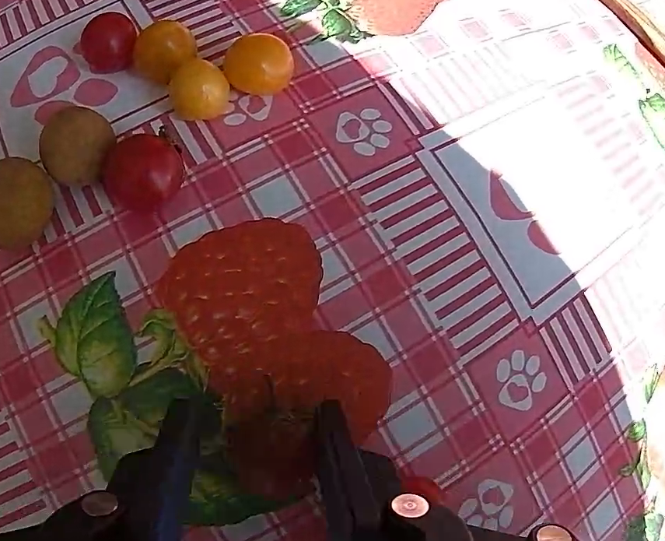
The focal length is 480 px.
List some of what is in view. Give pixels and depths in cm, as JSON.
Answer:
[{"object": "tablecloth", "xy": [484, 226], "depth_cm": 15.1}]

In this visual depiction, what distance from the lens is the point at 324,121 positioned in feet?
0.50

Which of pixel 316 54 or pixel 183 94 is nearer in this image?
pixel 183 94

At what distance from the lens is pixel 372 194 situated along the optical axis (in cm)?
14.7

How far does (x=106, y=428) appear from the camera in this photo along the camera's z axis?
0.12 meters

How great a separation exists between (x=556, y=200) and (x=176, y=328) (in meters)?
0.14

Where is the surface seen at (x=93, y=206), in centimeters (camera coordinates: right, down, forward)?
(-7.2, -2.0, 13.2)

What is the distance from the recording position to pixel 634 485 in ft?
0.44

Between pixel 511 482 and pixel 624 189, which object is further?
pixel 624 189

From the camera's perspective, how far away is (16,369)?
0.376ft

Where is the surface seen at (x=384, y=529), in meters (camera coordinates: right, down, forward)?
(0.010, 0.044, 0.074)

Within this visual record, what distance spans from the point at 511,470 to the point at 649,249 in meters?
0.10

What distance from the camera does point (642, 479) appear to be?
136mm

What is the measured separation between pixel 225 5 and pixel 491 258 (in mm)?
134

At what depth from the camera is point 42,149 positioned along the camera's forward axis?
11.8 cm

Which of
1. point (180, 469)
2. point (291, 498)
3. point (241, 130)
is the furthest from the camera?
point (241, 130)

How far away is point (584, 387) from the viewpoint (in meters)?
0.14

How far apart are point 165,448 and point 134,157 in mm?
77
